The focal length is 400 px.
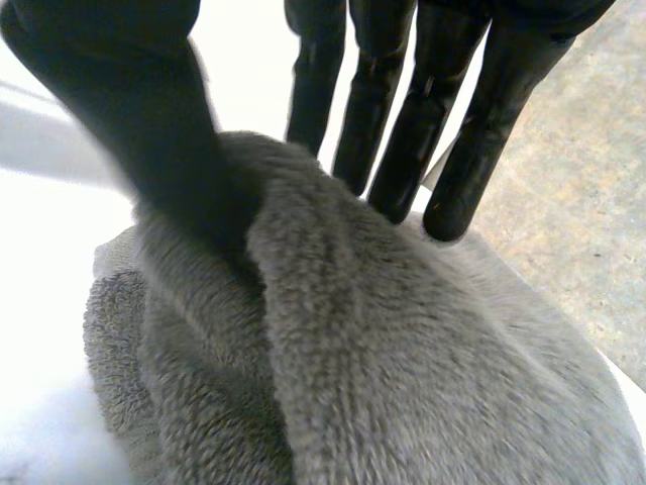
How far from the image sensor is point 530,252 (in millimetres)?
665

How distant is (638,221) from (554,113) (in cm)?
23.4

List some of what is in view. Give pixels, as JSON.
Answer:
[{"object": "towel", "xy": [404, 384]}]

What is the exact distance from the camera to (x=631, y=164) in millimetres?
581

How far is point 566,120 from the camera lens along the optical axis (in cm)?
66.5

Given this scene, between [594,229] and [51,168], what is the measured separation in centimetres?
69.0

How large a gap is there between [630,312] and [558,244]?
0.452 ft

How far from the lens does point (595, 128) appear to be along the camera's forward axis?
628mm

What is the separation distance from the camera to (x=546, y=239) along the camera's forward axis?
25.58 inches

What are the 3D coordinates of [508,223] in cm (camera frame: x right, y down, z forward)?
(33.6, -2.7, 70.6)

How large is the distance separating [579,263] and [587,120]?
9.23 inches

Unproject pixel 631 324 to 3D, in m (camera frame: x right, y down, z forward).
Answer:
(0.428, 0.118, 0.541)

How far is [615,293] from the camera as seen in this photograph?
56.3 centimetres

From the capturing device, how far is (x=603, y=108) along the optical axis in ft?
2.053

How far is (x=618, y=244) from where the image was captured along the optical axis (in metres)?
0.572
